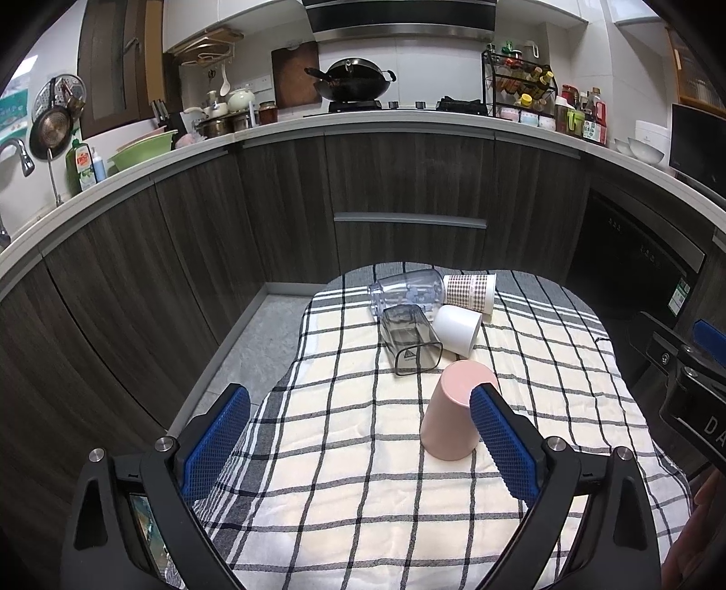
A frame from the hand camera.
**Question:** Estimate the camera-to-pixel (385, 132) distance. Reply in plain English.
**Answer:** Pixel (385, 132) sits 82.0 cm from the camera.

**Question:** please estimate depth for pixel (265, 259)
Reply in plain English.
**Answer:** The range from the camera to pixel (265, 259) is 126.8 cm.

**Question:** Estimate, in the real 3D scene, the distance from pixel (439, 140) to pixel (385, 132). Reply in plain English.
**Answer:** The distance of pixel (439, 140) from pixel (385, 132) is about 18.9 cm.

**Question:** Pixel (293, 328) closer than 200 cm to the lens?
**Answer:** yep

